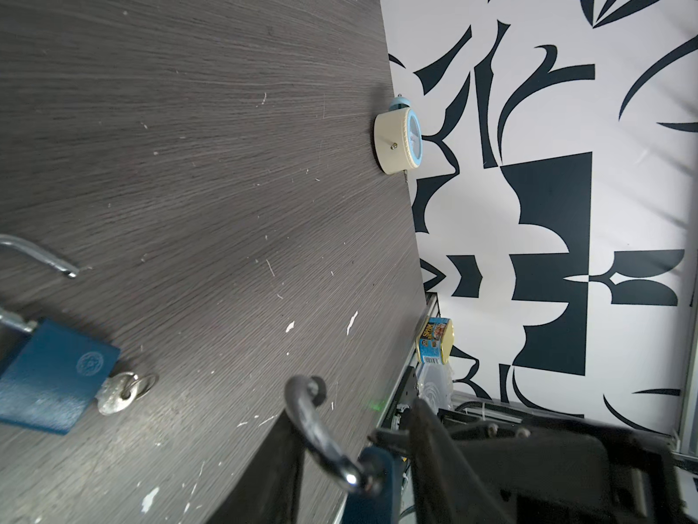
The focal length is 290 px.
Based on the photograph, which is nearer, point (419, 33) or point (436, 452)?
point (436, 452)

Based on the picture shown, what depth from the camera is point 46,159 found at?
0.137 m

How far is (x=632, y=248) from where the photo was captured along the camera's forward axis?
1.590ft

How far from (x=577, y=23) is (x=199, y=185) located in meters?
0.559

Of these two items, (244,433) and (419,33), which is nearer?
(244,433)

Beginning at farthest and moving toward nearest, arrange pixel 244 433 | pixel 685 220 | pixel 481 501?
pixel 685 220 > pixel 244 433 > pixel 481 501

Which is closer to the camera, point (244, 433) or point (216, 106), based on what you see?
point (216, 106)

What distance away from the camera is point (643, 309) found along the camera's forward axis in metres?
0.513

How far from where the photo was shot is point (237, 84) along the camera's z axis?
226mm

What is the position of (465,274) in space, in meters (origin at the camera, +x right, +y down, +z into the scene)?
(0.257, 0.024, 0.640)

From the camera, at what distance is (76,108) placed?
0.145m

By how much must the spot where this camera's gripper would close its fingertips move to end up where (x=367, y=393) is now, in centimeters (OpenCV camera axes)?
(2.4, 11.8, 30.6)

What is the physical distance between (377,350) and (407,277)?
166 millimetres

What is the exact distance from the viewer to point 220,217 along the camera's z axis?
21.3 centimetres

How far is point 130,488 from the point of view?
0.550 ft

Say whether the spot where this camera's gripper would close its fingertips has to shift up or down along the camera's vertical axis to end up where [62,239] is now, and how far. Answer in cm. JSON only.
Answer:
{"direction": "up", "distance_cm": 5.8}

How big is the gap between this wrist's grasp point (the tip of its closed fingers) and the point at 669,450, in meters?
0.115

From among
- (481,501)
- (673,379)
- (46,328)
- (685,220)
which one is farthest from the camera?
(673,379)

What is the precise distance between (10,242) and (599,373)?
0.829 metres

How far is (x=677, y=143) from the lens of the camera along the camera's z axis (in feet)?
1.347

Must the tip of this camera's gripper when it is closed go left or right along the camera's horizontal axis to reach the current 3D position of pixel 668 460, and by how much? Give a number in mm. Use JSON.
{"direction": "right", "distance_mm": 112}

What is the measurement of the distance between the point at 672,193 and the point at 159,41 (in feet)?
2.179

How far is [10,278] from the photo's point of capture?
0.424ft

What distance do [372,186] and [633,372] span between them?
60.9 cm

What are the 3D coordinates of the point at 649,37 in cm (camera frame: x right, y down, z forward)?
(41.5, -28.9, 38.3)

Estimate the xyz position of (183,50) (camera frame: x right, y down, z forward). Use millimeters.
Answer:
(-109, -130, 190)

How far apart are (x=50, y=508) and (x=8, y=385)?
0.205 ft
